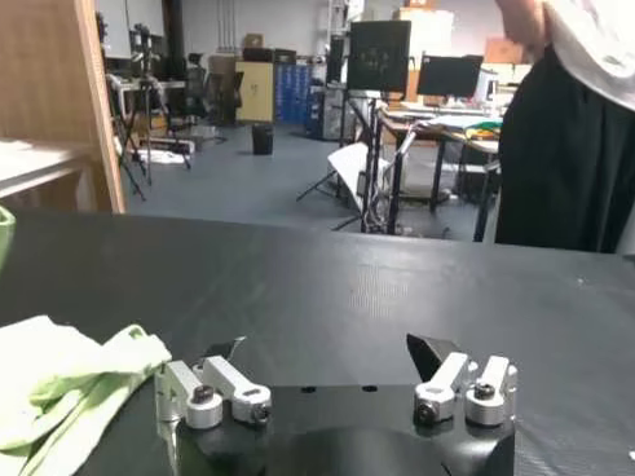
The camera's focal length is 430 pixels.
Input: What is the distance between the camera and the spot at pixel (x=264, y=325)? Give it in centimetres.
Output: 39.7 centimetres, roughly.
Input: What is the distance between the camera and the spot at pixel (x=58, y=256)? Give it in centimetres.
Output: 51.1 centimetres, roughly.
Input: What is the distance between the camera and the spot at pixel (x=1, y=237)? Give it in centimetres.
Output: 23.9 centimetres, roughly.
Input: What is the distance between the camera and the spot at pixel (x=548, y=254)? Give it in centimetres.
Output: 57.4 centimetres, roughly.
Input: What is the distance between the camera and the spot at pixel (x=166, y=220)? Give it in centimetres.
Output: 63.7 centimetres, roughly.
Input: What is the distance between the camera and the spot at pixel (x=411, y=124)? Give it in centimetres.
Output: 216.3 centimetres, roughly.
